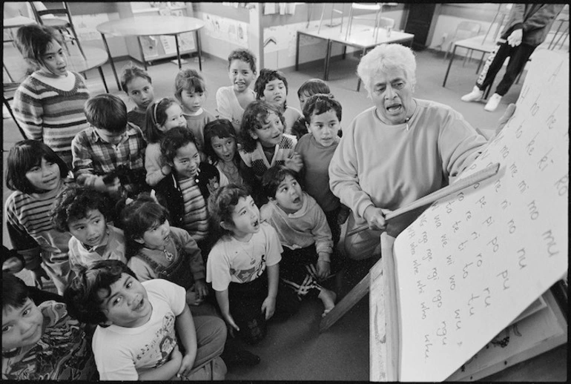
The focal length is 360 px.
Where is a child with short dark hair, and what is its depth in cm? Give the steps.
Pixel: (142, 325)
Opposite edges: (70, 285), (224, 370)
Size in pixels = sqrt((224 - 70)^2 + (370 - 285)^2) = 176 px
Real size ≈ 53.0 cm
Distance from the camera = focal length * real size / size in pixels = 360 * 53.0 / 176 = 108.4 cm
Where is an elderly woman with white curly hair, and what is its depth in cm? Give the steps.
Pixel: (396, 147)
Opposite edges: (363, 257), (411, 50)
Size in pixels = sqrt((411 - 363)^2 + (257 - 50)^2) = 212 px
Real size ≈ 75.3 cm
Distance from the camera = focal length * real size / size in pixels = 360 * 75.3 / 212 = 127.9 cm
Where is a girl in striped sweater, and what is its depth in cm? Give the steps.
Pixel: (35, 208)
Opposite edges: (27, 140), (61, 294)
Size in pixels = sqrt((61 - 27)^2 + (294 - 140)^2) = 158 px
Real size ≈ 60.5 cm
Distance from the camera = focal length * real size / size in pixels = 360 * 60.5 / 158 = 137.8 cm
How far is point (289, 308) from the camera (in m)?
1.653
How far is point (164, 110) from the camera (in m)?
1.600
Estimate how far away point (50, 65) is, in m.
1.568
